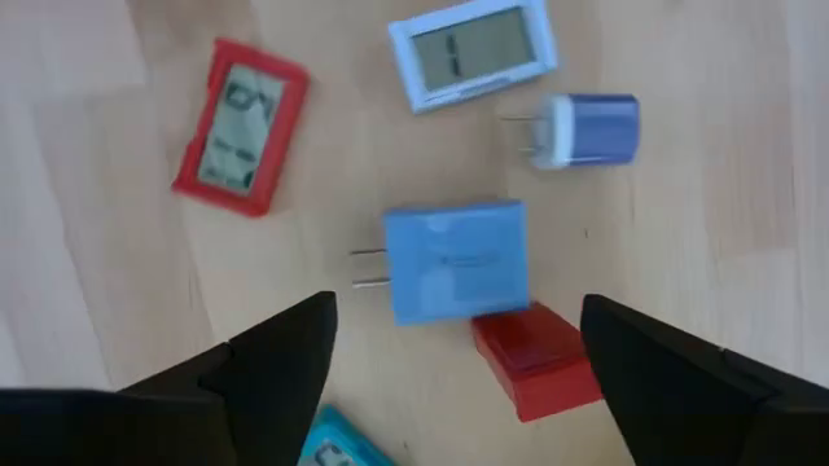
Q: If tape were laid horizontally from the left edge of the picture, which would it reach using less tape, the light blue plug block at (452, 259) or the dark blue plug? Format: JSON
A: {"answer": "the light blue plug block"}
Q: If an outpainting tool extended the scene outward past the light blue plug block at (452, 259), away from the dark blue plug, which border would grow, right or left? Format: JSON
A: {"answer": "left"}
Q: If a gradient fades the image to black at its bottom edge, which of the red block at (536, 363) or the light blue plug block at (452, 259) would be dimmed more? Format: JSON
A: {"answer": "the red block"}
